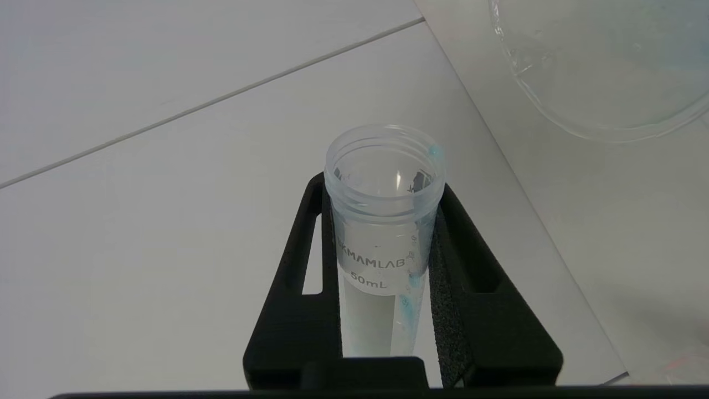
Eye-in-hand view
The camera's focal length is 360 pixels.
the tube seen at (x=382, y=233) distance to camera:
10.3 cm
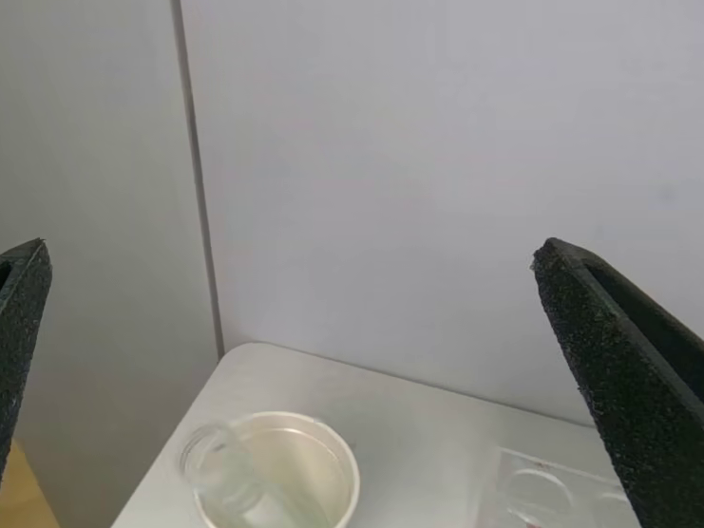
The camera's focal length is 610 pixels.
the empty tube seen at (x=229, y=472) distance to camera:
30.3 cm
